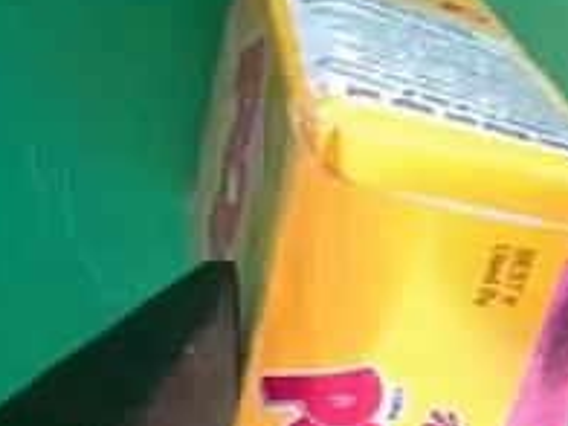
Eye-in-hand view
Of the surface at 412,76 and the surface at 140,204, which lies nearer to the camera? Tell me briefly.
The surface at 412,76 sits closer.
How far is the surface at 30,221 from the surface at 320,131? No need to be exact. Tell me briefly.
They're about 154 millimetres apart.
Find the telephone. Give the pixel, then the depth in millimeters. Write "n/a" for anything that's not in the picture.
n/a
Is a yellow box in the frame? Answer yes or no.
Yes.
